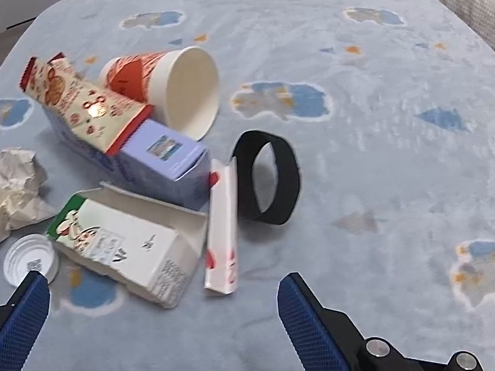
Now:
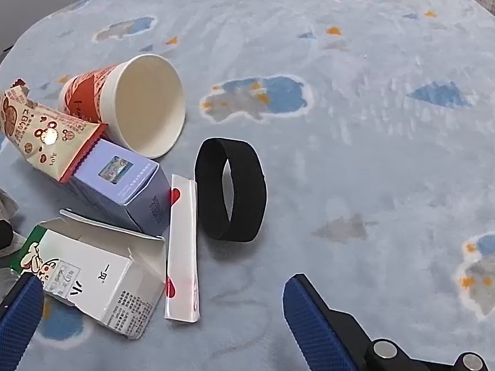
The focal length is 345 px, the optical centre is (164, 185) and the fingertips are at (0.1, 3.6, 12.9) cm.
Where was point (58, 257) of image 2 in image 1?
[99, 226]
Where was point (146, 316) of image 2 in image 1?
[182, 287]
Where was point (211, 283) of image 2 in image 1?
[243, 260]
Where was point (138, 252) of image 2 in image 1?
[179, 226]
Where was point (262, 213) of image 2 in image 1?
[296, 200]
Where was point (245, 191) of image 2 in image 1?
[284, 180]
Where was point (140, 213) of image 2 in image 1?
[186, 190]
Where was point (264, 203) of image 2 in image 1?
[298, 192]
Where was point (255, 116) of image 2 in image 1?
[282, 117]
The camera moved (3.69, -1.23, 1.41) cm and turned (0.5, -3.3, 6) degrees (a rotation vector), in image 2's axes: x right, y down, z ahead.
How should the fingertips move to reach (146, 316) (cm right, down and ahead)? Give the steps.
Match in image 1: (182, 287)
Lens distortion: small
Without the rotation = (182, 287) rotated by (-0.5, 3.3, -6) degrees = (213, 287)
Disparity in x = 213 − 146 = 67 px
Pixels from centre = 213 − 164 = 49 px
Depth = (focal length × move right − pixels from centre × move ahead) ÷ disparity = (345 × 3.69 − 49 × 1.41) ÷ 67 = (1273.05 − 69.09) ÷ 67 = 1203.96 ÷ 67 = 18.0 cm
Right of the camera ≈ -1.0 cm
Down from the camera ≈ 7.2 cm
Offset = (right, down, depth) − fingertips = (-1.0, 7.2, 18.0) − (0.1, 3.6, 12.9) = (-1.1, 3.6, 5.1) cm
Would the fingertips close on that exact spot? no
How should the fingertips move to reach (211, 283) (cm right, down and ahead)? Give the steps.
Match in image 1: (243, 260)
Lens distortion: small
Without the rotation = (243, 260) rotated by (-0.5, 3.3, -6) degrees = (272, 254)
Disparity in x = 272 − 211 = 61 px
Pixels from centre = 272 − 164 = 108 px
Depth = (focal length × move right − pixels from centre × move ahead) ÷ disparity = (345 × 3.69 − 108 × 1.41) ÷ 61 = (1273.05 − 152.28) ÷ 61 = 1120.77 ÷ 61 = 18.4 cm
Right of the camera ≈ 2.6 cm
Down from the camera ≈ 5.4 cm
Offset = (right, down, depth) − fingertips = (2.6, 5.4, 18.4) − (0.1, 3.6, 12.9) = (2.5, 1.8, 5.5) cm
Would the fingertips close on that exact spot? no
